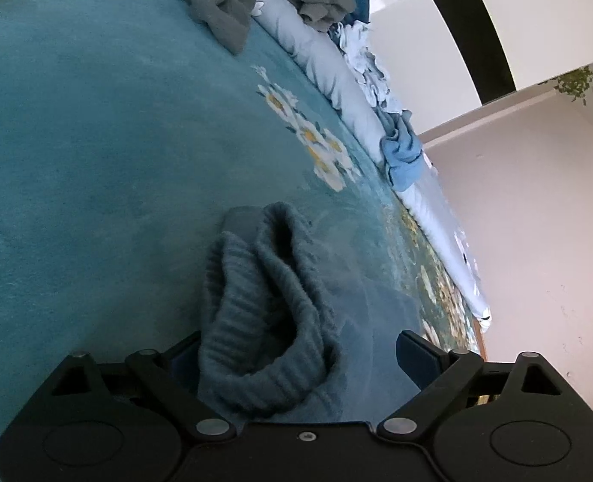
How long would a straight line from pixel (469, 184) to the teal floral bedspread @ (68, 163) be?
3191 mm
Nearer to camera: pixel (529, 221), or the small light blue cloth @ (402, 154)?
The small light blue cloth @ (402, 154)
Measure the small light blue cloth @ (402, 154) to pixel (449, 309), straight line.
388 mm
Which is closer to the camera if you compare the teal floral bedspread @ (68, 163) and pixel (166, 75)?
The teal floral bedspread @ (68, 163)
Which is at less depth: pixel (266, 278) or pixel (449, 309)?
Pixel (266, 278)
